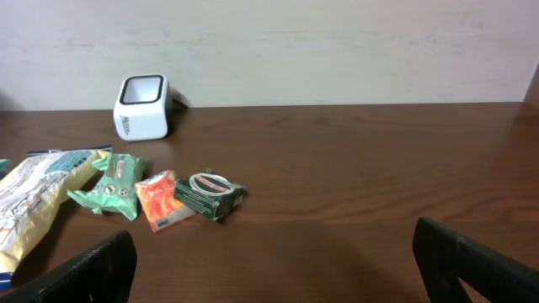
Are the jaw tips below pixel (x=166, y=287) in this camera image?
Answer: no
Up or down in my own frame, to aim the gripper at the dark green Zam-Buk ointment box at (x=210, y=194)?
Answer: down
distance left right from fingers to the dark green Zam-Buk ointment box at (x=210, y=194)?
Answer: left 65 mm
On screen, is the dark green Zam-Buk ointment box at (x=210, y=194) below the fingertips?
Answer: no
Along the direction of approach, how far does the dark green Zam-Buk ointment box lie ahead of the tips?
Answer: about 190 mm
